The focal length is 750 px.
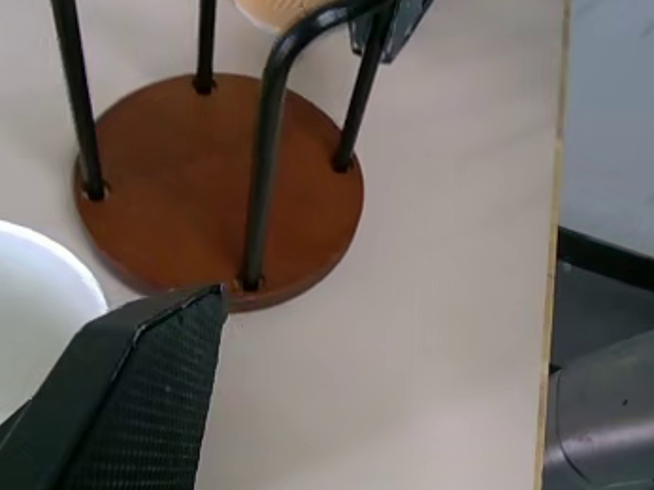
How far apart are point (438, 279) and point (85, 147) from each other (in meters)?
0.14

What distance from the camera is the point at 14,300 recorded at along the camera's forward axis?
190 mm

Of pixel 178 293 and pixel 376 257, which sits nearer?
pixel 178 293

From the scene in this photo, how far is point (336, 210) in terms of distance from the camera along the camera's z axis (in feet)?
0.97

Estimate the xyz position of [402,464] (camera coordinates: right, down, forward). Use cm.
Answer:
(2.6, 7.4, 24.7)

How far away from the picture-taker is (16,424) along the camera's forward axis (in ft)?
0.22

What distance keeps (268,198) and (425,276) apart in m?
0.09

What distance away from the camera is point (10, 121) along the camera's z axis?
0.30m

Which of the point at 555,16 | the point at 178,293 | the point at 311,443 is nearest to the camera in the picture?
the point at 178,293

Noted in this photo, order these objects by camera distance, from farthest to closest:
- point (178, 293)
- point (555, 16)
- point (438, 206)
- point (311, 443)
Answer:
point (555, 16)
point (438, 206)
point (311, 443)
point (178, 293)

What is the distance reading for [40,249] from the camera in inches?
6.88

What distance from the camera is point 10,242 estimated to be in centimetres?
17.6

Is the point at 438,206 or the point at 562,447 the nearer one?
the point at 438,206

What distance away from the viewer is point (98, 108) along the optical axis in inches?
12.39

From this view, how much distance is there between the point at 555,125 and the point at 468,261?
0.338ft

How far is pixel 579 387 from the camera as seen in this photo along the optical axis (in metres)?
0.45

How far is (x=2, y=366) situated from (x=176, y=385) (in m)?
0.15

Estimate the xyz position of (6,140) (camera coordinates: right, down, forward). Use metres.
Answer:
(-0.122, -0.040, 0.296)

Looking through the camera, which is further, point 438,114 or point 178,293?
point 438,114

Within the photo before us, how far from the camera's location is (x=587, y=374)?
453mm

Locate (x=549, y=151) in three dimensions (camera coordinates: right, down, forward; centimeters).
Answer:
(10.7, -4.5, 34.9)

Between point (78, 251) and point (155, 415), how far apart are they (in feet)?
0.67
